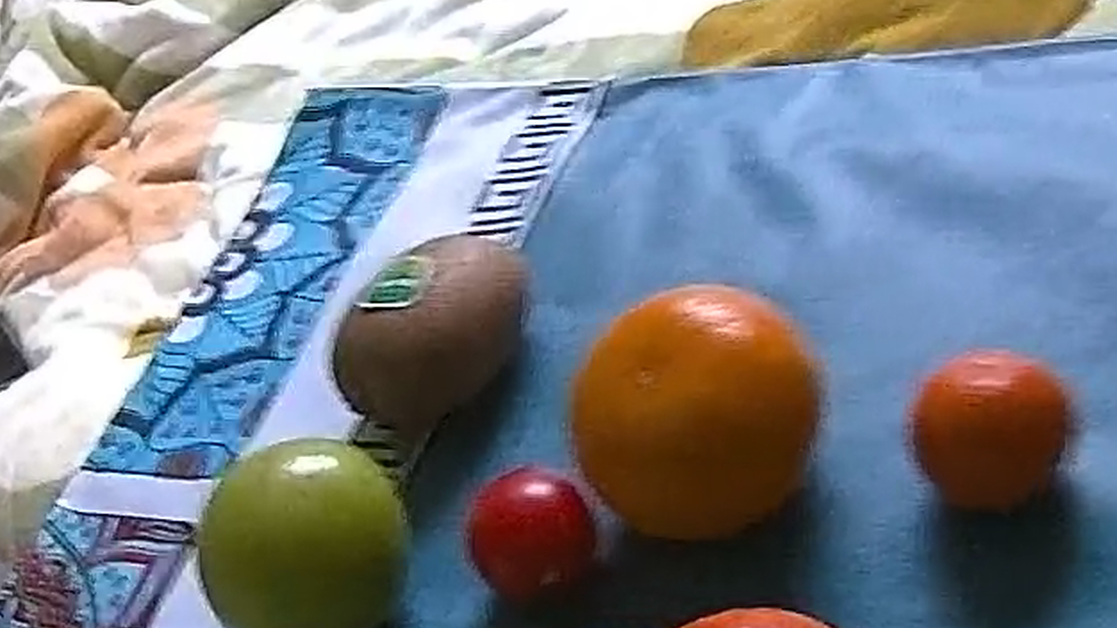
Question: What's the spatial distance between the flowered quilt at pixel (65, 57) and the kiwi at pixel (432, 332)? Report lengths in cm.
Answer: roughly 90.8 centimeters

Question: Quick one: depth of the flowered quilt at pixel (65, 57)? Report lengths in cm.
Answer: roughly 102.9 centimeters

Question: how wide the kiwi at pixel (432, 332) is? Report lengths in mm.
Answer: roughly 60 millimeters

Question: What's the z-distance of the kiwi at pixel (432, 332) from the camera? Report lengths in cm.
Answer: roughly 34.5 centimeters

